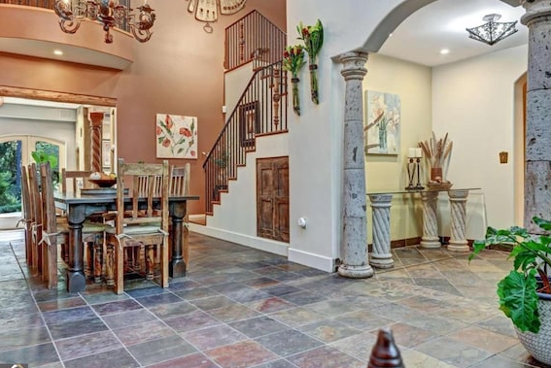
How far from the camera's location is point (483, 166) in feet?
18.0

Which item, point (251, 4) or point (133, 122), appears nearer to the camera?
point (133, 122)

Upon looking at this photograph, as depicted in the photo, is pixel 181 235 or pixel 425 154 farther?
pixel 425 154

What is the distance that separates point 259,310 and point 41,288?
2136 millimetres

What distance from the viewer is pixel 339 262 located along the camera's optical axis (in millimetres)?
4267

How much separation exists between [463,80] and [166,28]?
19.0ft

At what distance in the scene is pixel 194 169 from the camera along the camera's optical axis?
27.6 ft

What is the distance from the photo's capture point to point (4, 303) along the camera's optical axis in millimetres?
3233

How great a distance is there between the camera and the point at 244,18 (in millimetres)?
7901

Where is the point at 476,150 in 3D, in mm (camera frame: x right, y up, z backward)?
(2873, 473, -5548)

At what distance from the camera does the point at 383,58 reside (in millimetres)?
5409

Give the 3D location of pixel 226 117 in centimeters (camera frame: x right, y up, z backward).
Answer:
(-109, 151, -872)

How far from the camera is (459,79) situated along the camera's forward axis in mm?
5709

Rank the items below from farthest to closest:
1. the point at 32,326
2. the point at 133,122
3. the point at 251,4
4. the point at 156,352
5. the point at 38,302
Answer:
the point at 251,4, the point at 133,122, the point at 38,302, the point at 32,326, the point at 156,352

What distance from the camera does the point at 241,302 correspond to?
10.7 feet

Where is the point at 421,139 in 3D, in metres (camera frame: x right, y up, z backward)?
(2.22, 0.68, -5.93)

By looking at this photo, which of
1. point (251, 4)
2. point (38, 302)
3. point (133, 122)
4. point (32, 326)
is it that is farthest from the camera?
point (251, 4)

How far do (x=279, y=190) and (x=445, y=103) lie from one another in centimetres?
293

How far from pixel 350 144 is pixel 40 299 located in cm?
318

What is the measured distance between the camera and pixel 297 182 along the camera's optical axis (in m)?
4.71

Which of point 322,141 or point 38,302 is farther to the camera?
point 322,141

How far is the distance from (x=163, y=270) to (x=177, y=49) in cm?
587

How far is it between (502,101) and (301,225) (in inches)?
129
